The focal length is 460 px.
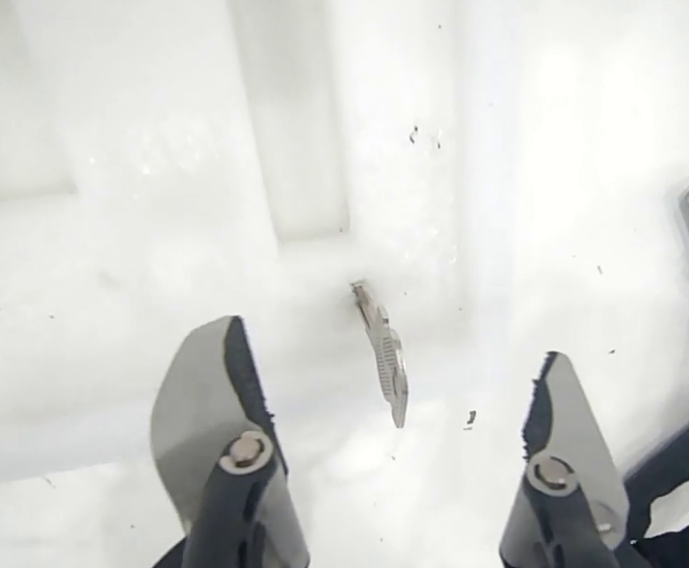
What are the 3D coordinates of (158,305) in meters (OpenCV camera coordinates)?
(-0.053, 0.007, 0.139)

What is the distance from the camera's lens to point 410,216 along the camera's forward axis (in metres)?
0.139

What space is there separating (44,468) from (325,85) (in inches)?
5.67

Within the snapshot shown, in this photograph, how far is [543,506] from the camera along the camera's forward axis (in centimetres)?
7.6

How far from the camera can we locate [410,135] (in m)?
0.130

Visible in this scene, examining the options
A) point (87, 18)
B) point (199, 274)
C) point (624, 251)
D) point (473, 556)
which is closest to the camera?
point (87, 18)

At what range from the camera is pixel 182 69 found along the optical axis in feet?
0.400

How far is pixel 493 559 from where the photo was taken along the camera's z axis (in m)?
0.258

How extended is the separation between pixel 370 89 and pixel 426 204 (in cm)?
3.3

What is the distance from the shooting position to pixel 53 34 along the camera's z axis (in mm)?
117

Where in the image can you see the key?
[385,346]

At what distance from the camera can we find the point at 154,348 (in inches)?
5.63

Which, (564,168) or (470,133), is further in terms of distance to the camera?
(564,168)

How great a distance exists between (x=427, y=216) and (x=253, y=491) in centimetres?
9.1

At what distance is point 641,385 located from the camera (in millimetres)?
219

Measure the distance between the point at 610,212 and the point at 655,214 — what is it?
23 mm

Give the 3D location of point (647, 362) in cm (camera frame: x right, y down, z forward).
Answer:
(15.4, 3.8, 21.4)

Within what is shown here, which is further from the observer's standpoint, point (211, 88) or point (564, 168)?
point (564, 168)
